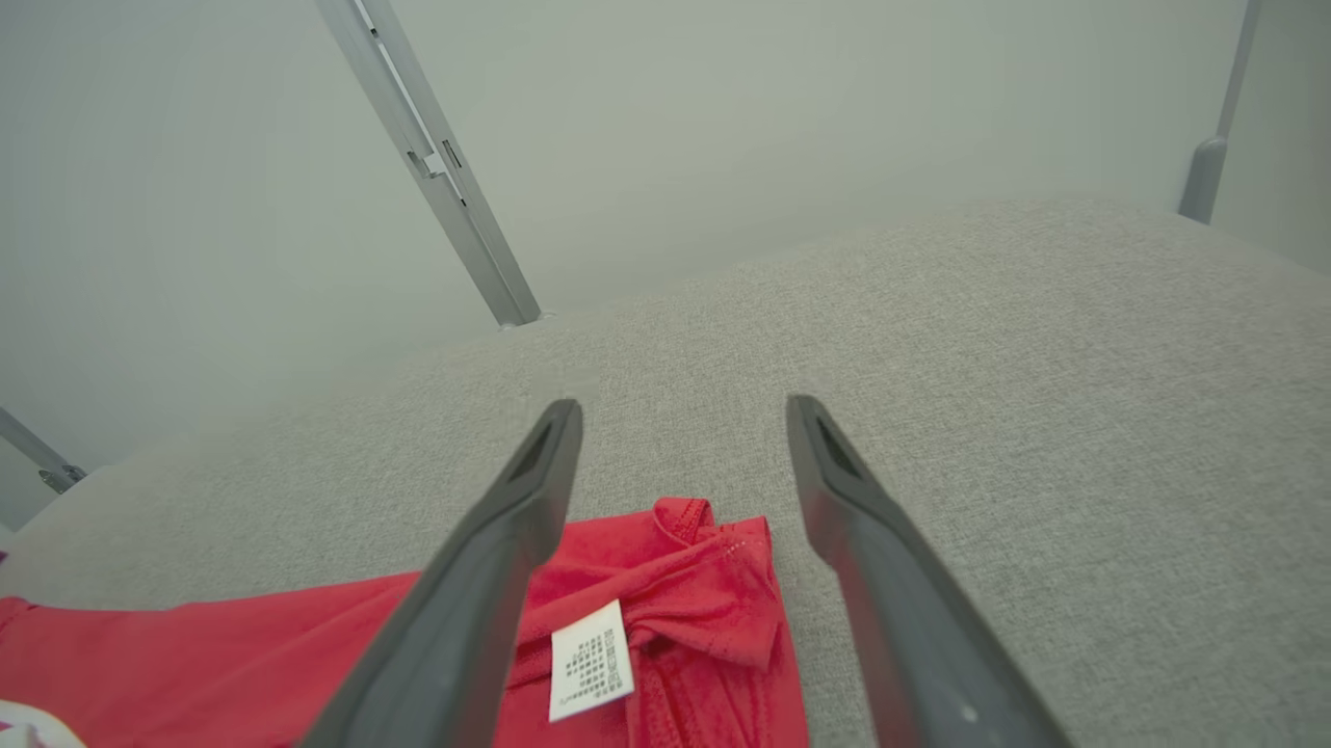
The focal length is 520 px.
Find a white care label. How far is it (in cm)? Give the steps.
Pixel: (589, 645)
Edge pixels: (577, 621), (593, 706)
Apparent size = √((593 - 577)² + (706 - 621)²) = 86 px
Physical size ≈ 2.8 cm
Depth = focal length · physical size / apparent size = 520 · 2.8 / 86 = 16.9 cm
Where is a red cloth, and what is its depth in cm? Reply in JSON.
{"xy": [205, 673], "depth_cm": 22.7}
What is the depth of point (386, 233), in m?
0.717
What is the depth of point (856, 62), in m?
0.600
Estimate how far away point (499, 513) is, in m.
0.077
